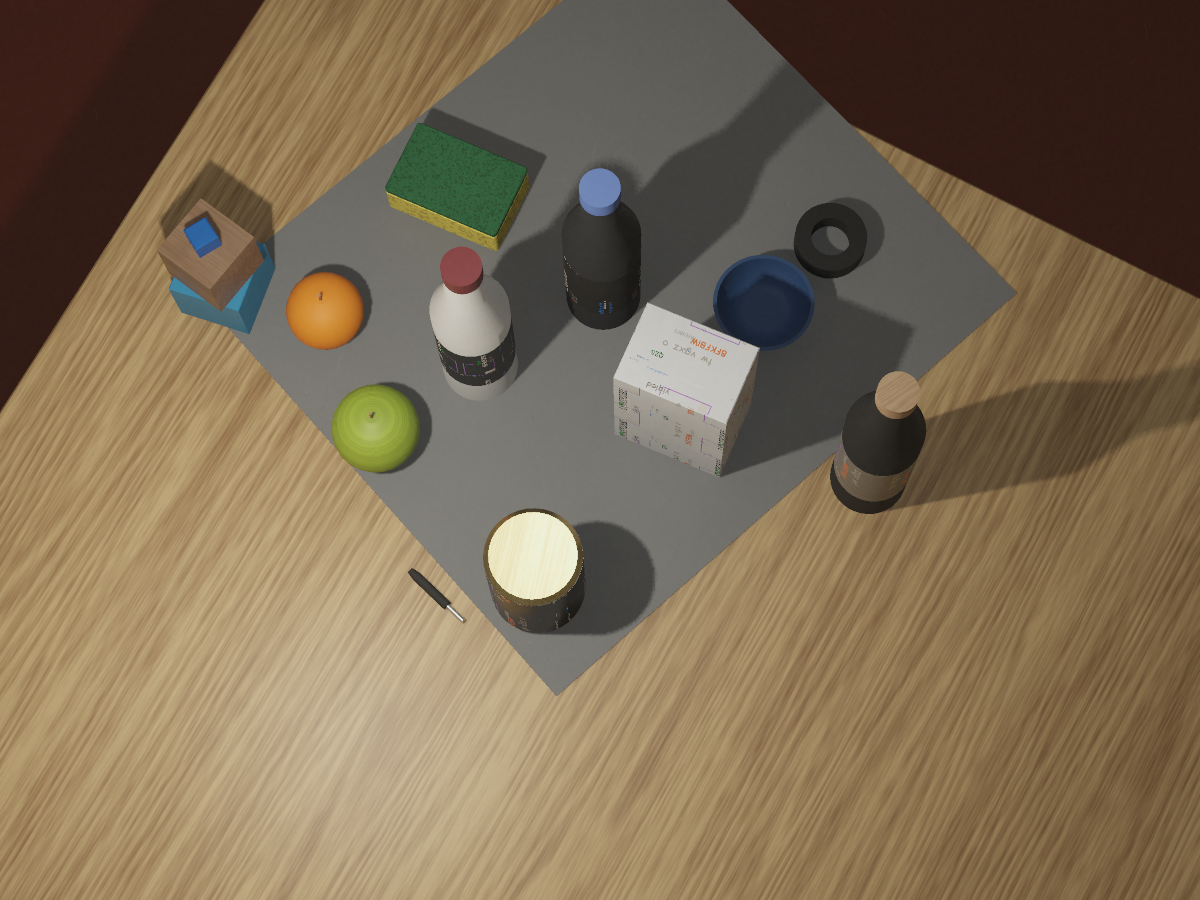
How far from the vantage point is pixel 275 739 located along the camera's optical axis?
1886 mm

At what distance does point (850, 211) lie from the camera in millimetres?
1975

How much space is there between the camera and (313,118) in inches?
79.68

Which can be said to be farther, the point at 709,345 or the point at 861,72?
the point at 861,72

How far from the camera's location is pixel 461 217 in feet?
6.42

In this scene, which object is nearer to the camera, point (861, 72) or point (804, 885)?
point (804, 885)

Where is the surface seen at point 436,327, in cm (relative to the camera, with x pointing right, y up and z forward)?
(-12.2, 9.1, 182.3)

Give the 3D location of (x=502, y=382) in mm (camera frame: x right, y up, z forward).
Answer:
(-77, 53, 1932)

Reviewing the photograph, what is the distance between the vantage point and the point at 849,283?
1.98m

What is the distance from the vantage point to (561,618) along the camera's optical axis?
1.87 metres

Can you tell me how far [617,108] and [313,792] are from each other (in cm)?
60.9

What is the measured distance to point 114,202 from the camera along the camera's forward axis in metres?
3.01

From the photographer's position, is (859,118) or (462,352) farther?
(859,118)

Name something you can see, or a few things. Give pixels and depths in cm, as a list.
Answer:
- box (684, 389): 179.7 cm
- bottle (602, 254): 182.1 cm

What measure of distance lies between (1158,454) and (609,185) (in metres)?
0.51

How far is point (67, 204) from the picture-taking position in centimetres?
301.4

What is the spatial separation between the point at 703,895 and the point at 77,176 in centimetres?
153.4

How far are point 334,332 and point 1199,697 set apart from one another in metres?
0.73
